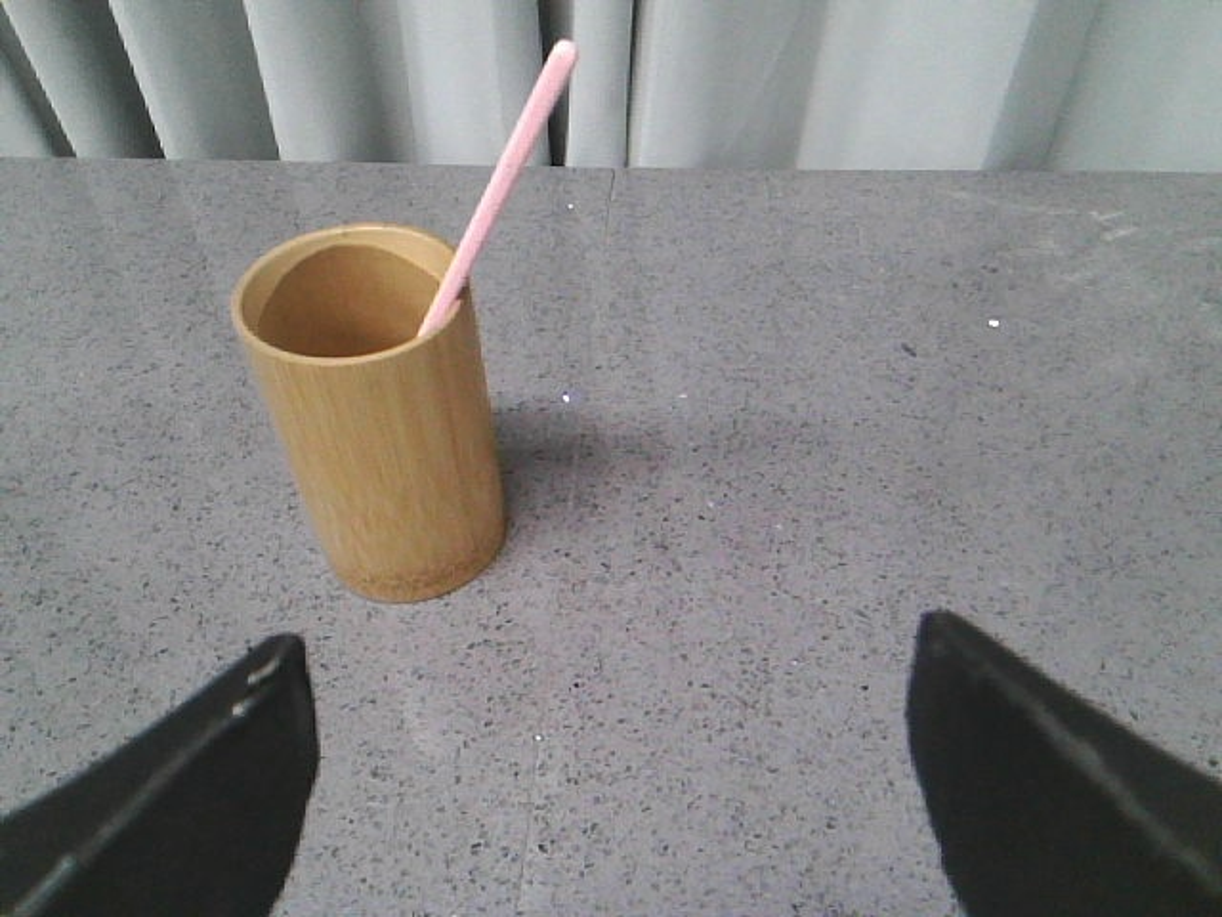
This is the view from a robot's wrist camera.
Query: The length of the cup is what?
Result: 0.146 m
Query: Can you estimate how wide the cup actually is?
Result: 0.073 m
